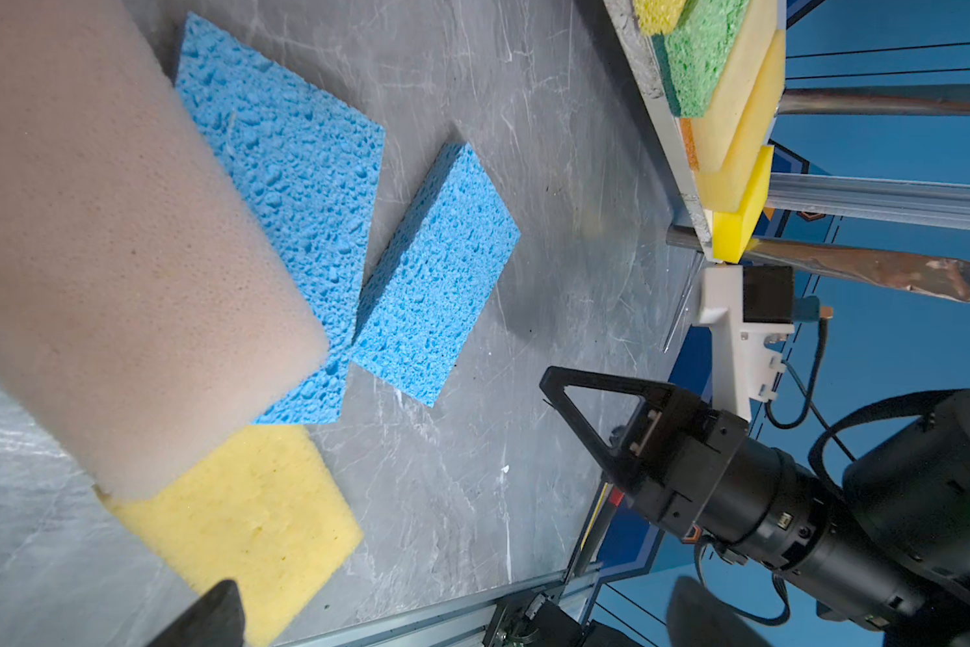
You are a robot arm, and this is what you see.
If the photo is flipped horizontally, on which side of the pale tan sponge at pixel (50, 211) would the blue sponge at pixel (435, 276) appear: right or left?
Left.

If I slice the image with a vertical cut through the gripper, which piece, right or left, would not contain the yellow sponge at pixel (253, 520)?
Right.

If the yellow sponge at pixel (253, 520) tows the blue sponge at pixel (435, 276) behind it, which way is the pair heading in the image, right or left?
Left.

If the items were listed from top to bottom as they appear in the image, would the yellow sponge at pixel (253, 520) come before the pale tan sponge at pixel (50, 211)?
No.

If a cord tied at the lens exactly reached the pale tan sponge at pixel (50, 211), would it be too short for the blue sponge at pixel (435, 276)?
Yes.

